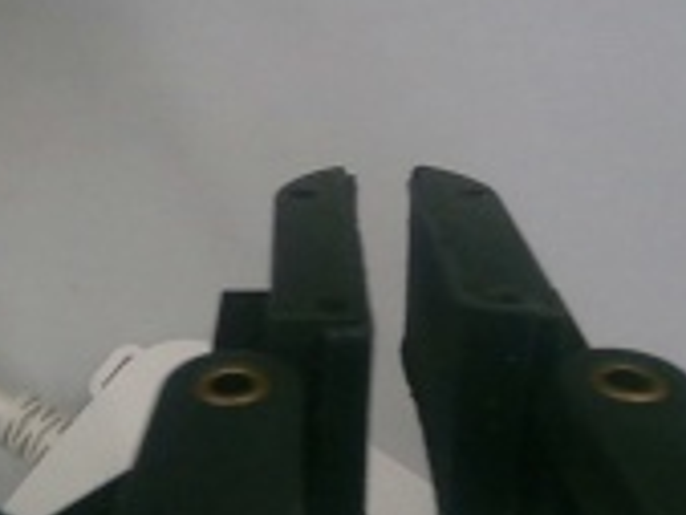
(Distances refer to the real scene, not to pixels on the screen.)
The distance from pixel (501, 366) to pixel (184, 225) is 6.9 in.
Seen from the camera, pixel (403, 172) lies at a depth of 10.2 in.
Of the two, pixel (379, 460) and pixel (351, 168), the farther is pixel (351, 168).
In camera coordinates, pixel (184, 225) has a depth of 9.4 in.
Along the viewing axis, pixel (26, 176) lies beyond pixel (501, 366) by 6.5 in.
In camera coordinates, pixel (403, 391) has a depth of 8.8 in.
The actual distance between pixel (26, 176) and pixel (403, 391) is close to 4.6 in.
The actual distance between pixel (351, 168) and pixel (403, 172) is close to 0.6 in.
